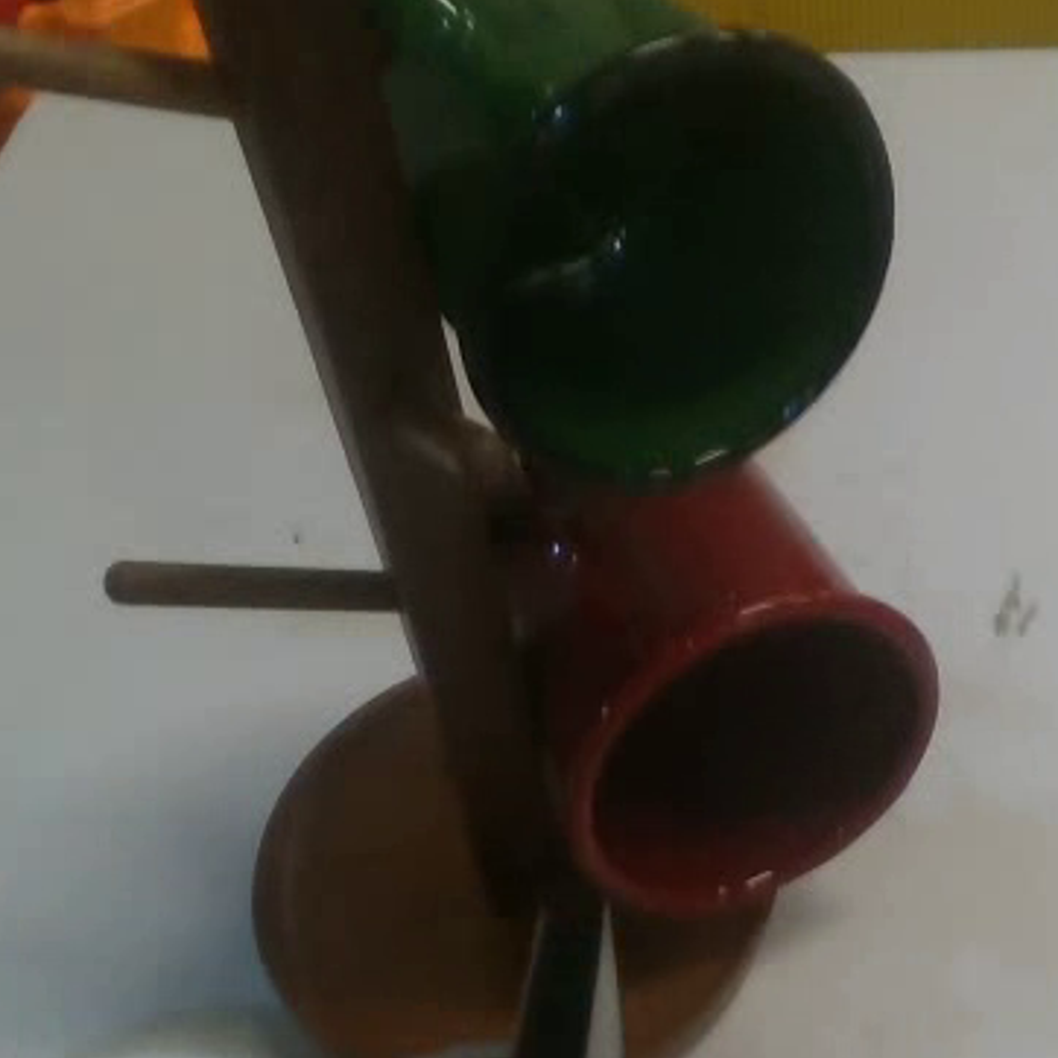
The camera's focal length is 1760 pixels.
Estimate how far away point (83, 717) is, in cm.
56.7
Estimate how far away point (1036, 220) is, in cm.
67.8
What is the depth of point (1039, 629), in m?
0.552
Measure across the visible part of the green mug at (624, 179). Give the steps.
Actual size ≈ 8.5 cm
Edges: (421, 234), (870, 113)
Size in pixels = √((870 - 421)² + (234 - 113)²) = 465 px
